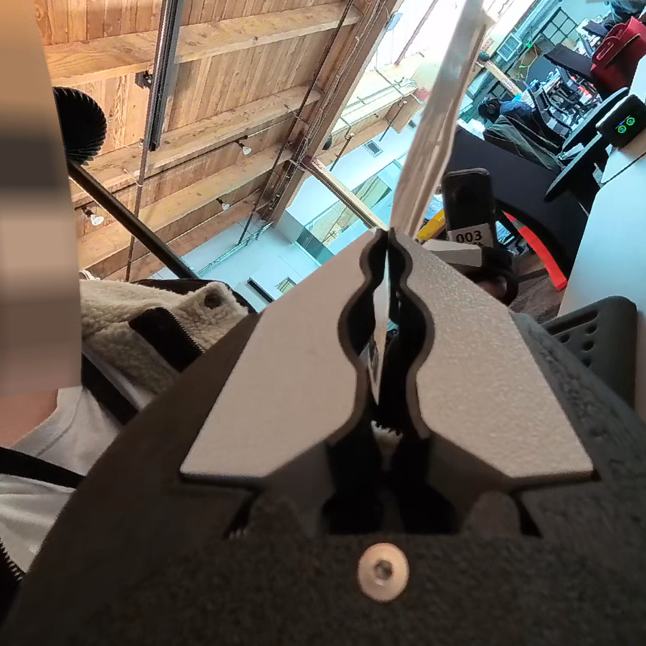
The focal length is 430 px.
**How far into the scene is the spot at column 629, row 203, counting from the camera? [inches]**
18.6 inches.

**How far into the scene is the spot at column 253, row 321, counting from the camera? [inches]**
3.8 inches.

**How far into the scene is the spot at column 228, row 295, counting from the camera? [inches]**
15.4 inches.

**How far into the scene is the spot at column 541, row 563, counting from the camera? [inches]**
2.0 inches.

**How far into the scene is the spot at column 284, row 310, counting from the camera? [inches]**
3.9 inches.

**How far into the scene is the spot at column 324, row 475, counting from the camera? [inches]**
2.9 inches.

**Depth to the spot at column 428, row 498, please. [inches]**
11.8 inches.

